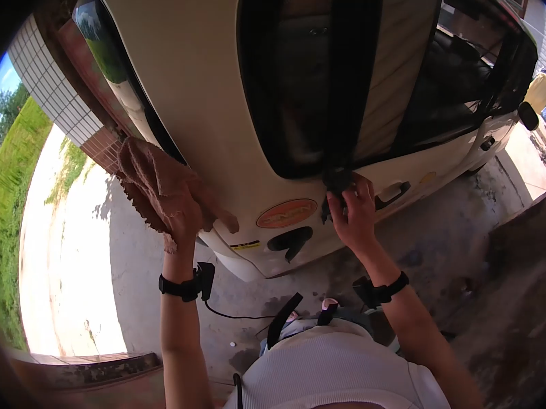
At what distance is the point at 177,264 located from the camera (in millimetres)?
292

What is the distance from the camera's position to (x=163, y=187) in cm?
20.1

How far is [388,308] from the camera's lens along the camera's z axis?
1.010 feet

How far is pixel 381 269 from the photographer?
1.054 feet

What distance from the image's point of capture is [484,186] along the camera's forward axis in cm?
115.8

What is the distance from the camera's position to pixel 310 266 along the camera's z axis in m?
1.391

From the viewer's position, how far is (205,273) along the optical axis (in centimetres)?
35.1

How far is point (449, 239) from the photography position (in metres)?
1.025

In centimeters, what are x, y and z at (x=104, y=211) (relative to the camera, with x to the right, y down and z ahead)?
(-173.5, 7.8, 165.0)

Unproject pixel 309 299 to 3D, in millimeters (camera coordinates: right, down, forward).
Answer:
(214, 588, 1190)

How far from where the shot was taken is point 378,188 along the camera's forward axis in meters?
0.481

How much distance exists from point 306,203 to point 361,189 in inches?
5.82

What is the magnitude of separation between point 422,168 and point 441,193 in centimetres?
89.4

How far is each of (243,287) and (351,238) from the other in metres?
1.127

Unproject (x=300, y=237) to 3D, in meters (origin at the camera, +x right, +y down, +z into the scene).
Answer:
(0.074, 0.092, 0.571)
